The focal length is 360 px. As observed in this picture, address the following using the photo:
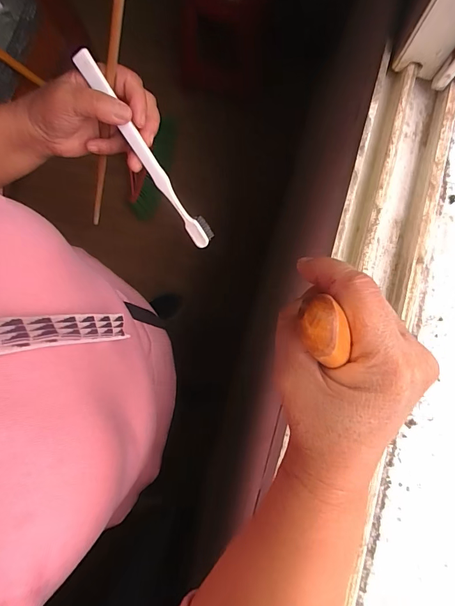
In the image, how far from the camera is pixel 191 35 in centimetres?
116.3

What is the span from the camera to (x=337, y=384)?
0.16m

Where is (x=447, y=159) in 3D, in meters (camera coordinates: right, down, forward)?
(0.205, -0.136, 0.325)

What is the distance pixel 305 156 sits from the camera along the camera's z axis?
1.32m

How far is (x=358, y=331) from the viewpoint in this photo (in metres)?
0.16

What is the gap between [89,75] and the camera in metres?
0.28

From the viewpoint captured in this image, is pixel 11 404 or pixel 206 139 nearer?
pixel 11 404

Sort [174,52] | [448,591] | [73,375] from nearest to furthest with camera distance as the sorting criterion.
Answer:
[73,375] < [448,591] < [174,52]

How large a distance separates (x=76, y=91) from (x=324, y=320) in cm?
26.9

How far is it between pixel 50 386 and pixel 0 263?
0.278ft

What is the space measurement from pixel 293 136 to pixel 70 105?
1.18 meters

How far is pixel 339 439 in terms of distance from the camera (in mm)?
170

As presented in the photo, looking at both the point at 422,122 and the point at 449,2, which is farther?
the point at 422,122

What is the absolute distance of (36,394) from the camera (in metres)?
0.22

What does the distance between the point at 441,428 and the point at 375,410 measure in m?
0.19

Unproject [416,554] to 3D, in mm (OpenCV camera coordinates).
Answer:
(146, 191, 293)

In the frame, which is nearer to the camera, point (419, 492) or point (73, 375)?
point (73, 375)

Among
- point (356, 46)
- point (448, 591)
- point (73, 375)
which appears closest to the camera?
point (73, 375)

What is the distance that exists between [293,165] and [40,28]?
35.05 inches

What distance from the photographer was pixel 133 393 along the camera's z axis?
0.32 m

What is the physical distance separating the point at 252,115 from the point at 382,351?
4.372 ft

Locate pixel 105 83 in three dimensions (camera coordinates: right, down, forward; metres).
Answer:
(-0.098, -0.179, 0.281)

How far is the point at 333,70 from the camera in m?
1.12
